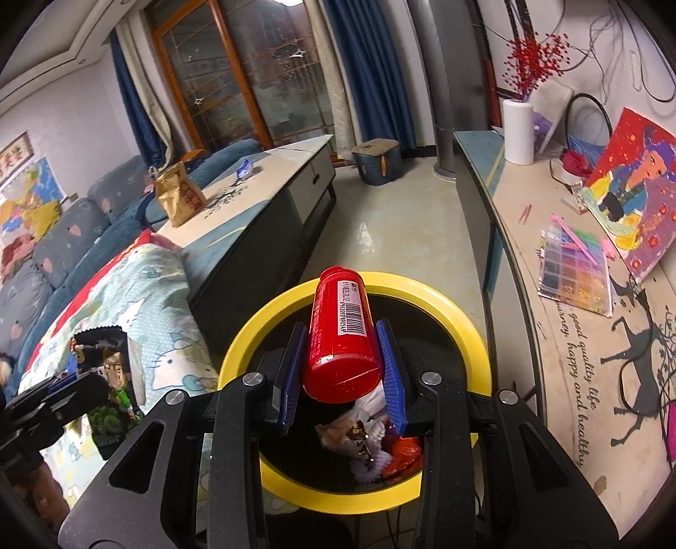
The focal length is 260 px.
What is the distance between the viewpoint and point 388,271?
106.5 cm

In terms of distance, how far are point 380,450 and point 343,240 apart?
1080 mm

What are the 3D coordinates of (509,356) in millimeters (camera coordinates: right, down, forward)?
(332, 169, 403)

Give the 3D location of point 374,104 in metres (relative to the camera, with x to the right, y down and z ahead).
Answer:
(0.255, -1.141, 1.530)

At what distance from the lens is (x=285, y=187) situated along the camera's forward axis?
3.213 feet

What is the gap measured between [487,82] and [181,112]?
9.175 ft

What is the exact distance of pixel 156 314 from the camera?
30.3 cm

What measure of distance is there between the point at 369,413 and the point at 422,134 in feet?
6.379

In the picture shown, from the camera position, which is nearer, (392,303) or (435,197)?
(392,303)

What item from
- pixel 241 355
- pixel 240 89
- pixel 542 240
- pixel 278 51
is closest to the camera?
pixel 241 355

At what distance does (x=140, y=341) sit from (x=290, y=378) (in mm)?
305

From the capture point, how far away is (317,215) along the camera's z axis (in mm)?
1346

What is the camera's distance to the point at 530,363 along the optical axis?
0.916 feet

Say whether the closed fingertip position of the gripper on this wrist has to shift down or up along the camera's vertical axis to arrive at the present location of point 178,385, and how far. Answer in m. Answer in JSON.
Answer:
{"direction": "down", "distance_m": 0.082}

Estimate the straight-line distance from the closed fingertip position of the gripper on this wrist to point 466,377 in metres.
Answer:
0.169

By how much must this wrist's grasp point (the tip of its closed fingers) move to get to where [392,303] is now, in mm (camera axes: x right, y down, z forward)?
(66, 5, 183)

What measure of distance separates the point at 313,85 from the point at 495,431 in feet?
7.932

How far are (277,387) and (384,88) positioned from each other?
190.2cm

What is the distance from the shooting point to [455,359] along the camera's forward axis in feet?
0.812

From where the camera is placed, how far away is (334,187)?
179.3 centimetres

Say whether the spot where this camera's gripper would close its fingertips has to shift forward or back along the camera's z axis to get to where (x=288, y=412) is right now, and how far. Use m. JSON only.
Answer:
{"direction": "back", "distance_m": 0.059}

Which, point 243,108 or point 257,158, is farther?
point 243,108

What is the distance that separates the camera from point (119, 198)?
6.690ft

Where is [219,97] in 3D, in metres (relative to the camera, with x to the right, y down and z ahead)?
(-1.168, -1.699, 1.968)

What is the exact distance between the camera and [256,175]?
116.2 centimetres

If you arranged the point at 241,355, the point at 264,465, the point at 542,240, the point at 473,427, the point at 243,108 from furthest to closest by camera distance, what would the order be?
the point at 243,108
the point at 542,240
the point at 241,355
the point at 264,465
the point at 473,427

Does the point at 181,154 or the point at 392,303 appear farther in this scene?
the point at 181,154
